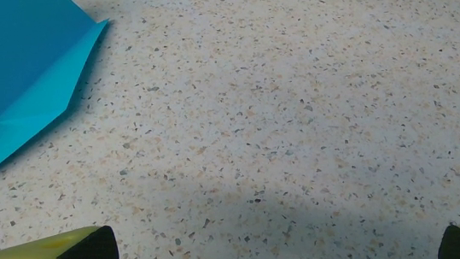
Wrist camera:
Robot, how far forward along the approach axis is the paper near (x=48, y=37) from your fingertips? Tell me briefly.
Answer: About 15.4 cm.
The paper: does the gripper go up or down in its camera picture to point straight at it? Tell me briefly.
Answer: The gripper should go up.
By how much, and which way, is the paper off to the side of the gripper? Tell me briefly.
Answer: It comes to 15.2 cm to the left.
